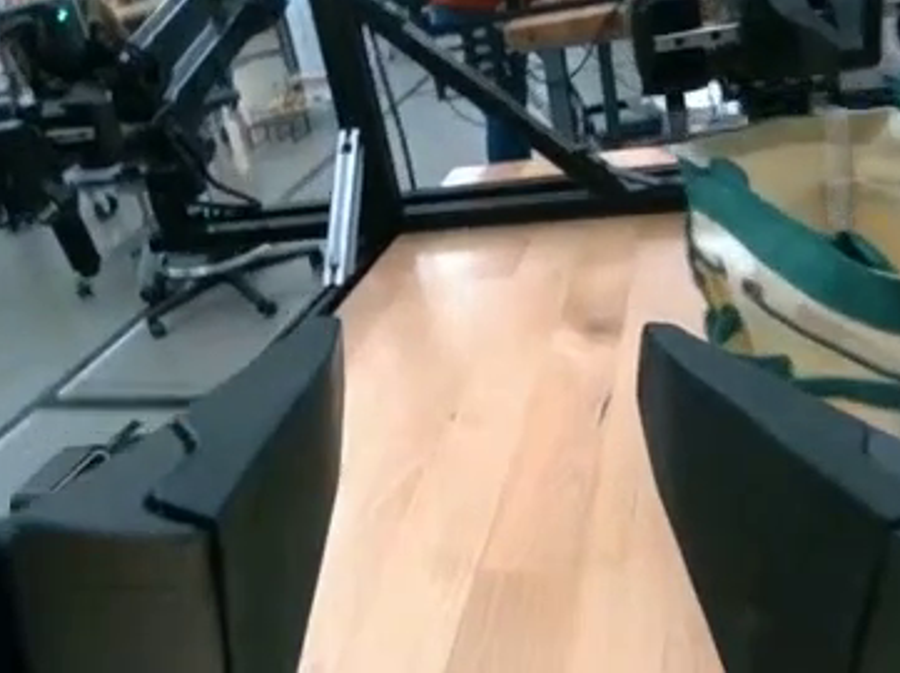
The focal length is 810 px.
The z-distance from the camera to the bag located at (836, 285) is twenty-six centimetres.
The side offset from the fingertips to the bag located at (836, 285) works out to twelve centimetres to the right.
